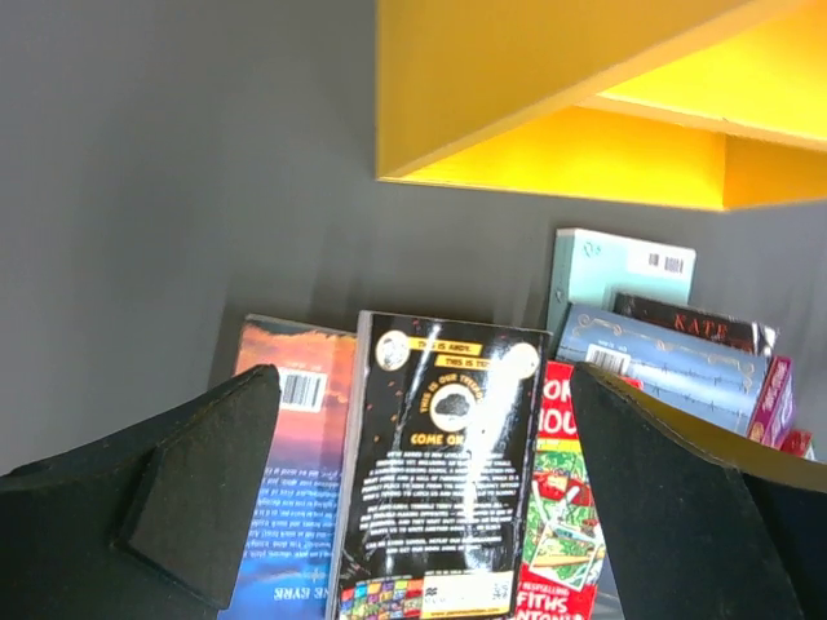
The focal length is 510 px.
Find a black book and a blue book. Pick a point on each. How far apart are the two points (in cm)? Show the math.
Black book: at (446, 399), depth ≈ 31.6 cm
Blue book: at (711, 380), depth ≈ 35.8 cm
Gap across the image ≈ 19.2 cm
Depth gap = 35.8 - 31.6 = 4.2 cm
Distance = √(gap across the image² + depth gap²) = √(19.2² + 4.2²) = 19.7 cm
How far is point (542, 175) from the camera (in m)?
0.384
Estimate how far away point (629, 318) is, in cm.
36.2
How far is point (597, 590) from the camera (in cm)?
35.1
